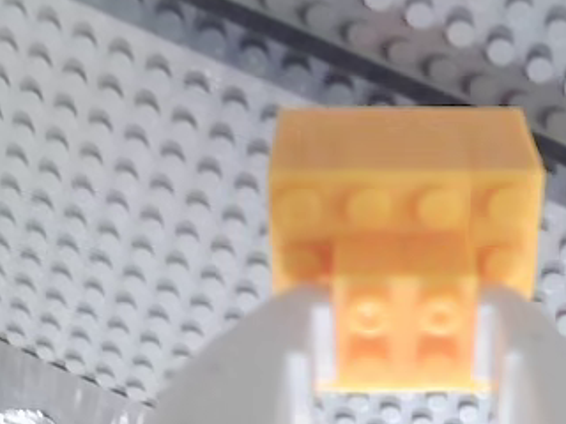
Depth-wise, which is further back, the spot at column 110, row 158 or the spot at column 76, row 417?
the spot at column 76, row 417
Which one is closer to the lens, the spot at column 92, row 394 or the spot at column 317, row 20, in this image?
the spot at column 317, row 20
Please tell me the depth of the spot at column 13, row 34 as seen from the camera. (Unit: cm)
16.0 cm
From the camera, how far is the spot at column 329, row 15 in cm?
14.8 cm
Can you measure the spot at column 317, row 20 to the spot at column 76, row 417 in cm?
9.8 cm
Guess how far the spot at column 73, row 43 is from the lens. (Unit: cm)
15.8 cm
